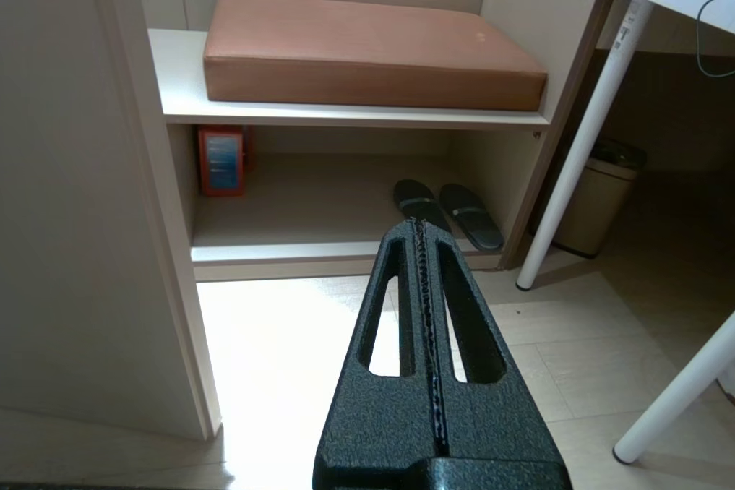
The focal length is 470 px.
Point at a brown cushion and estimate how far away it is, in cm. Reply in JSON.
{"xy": [297, 51], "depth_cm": 88.2}
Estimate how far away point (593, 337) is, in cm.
110.3
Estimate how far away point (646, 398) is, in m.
0.987
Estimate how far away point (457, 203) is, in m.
1.289
